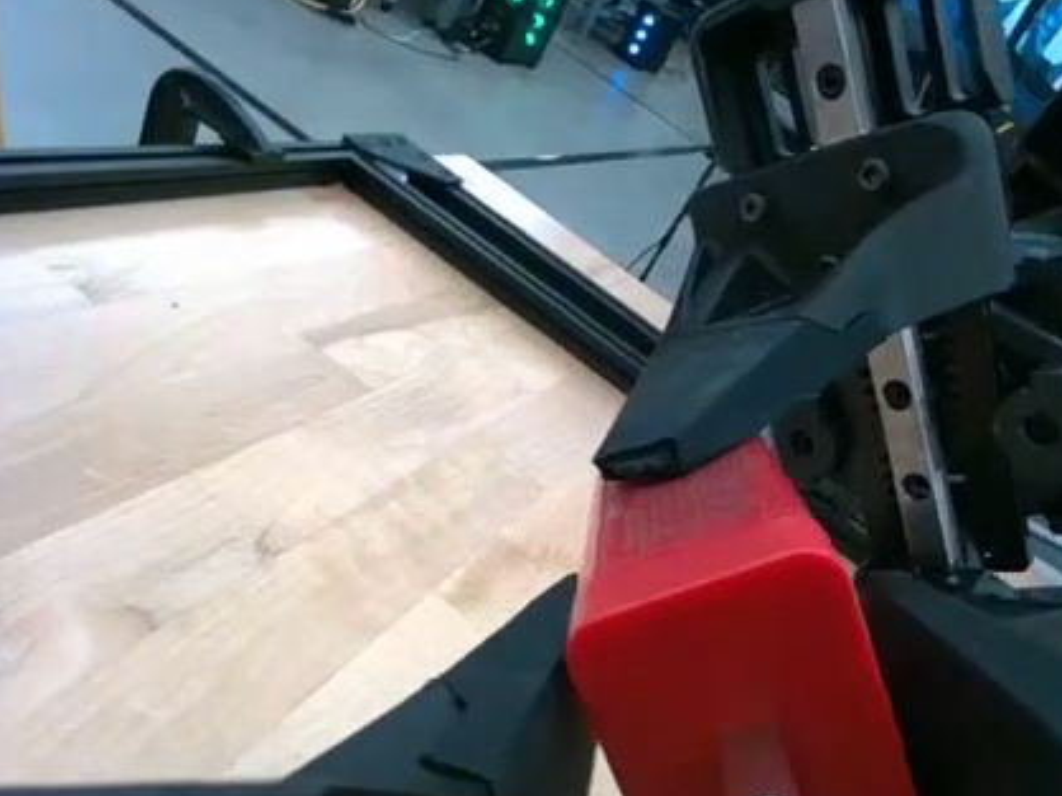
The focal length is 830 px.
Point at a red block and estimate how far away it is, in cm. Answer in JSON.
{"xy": [725, 672], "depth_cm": 7.4}
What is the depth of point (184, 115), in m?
0.466
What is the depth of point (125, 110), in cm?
216.2
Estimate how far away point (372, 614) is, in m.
0.294
